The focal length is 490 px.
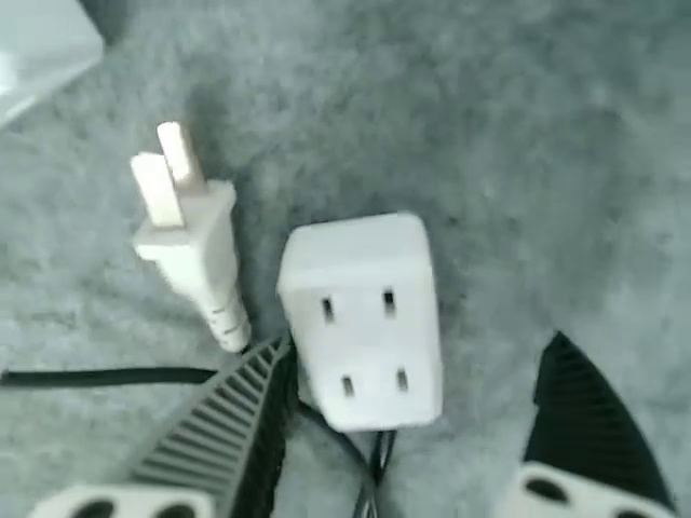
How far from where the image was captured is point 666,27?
6.9 cm

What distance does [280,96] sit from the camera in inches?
3.44

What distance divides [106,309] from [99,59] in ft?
0.20

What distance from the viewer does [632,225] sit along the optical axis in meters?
0.09

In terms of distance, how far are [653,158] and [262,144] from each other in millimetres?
67

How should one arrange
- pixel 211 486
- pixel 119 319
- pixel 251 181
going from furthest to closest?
1. pixel 119 319
2. pixel 251 181
3. pixel 211 486

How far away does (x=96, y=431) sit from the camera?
5.63 inches

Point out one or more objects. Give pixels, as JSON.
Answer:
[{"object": "black cord", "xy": [108, 378]}]

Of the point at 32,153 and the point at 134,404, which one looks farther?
the point at 134,404

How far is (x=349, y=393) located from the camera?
0.11 metres

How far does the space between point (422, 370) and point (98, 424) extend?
0.322ft

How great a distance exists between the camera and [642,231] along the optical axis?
8.6 cm

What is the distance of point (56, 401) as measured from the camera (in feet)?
0.46

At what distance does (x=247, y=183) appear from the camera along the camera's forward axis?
98 millimetres

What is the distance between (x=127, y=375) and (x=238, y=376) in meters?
0.04

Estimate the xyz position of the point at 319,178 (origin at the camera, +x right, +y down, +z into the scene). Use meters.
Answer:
(-0.003, -0.014, 0.095)

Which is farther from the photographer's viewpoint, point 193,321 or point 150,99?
point 193,321

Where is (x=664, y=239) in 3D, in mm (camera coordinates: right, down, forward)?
(57, -3, 86)
